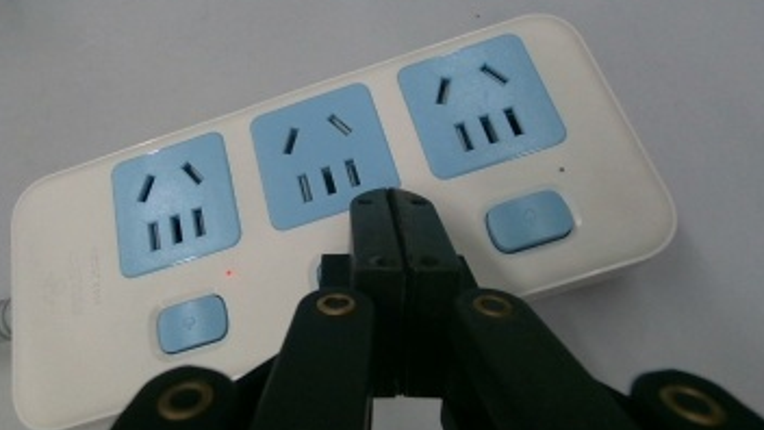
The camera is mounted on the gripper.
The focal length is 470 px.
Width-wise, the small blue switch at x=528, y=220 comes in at 0.01 metres.
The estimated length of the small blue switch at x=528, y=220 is 0.02 metres.
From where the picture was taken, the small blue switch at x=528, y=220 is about 0.11 metres away.
